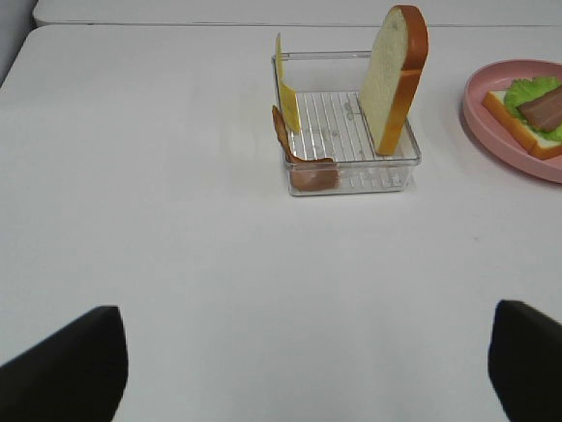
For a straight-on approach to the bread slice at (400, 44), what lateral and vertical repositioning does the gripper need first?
Right 0.094 m, up 0.059 m.
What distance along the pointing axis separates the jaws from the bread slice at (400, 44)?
0.382 m.
